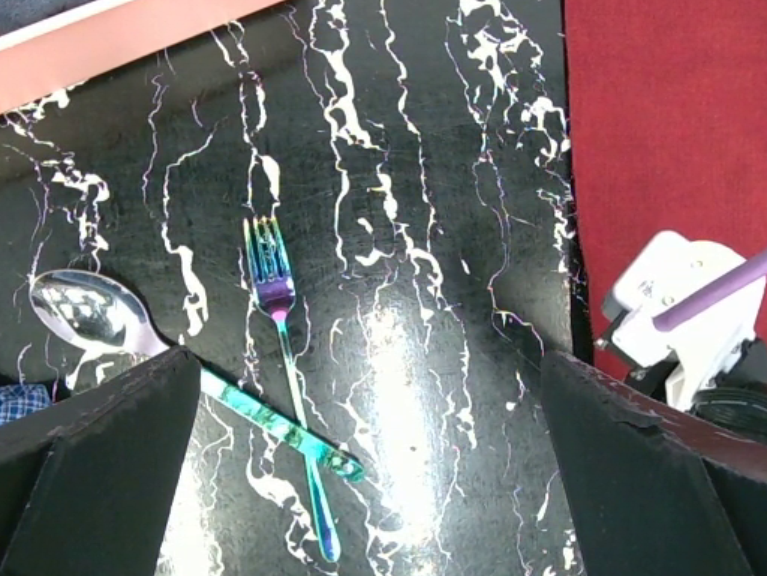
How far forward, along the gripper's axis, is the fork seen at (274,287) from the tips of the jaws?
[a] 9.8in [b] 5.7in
[b] 5.7in
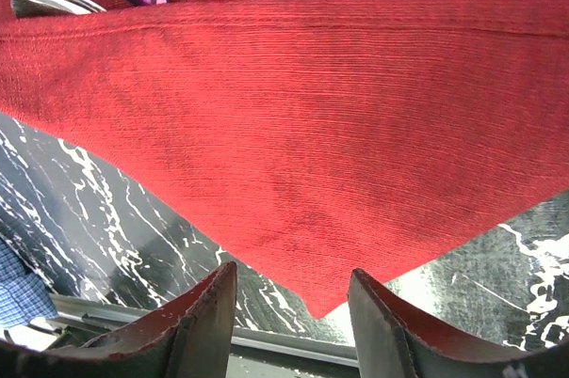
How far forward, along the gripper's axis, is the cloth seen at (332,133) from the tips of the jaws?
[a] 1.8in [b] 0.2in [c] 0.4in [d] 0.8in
[a] 1.8in
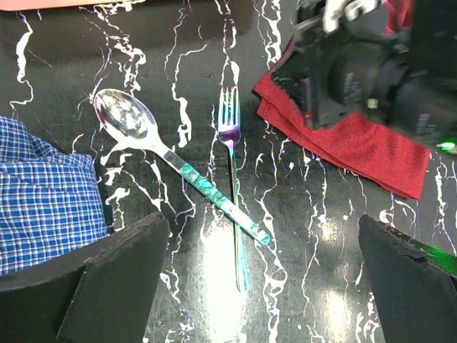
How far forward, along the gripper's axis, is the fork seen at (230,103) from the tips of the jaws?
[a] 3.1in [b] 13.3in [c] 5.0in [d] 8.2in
[d] 8.2in
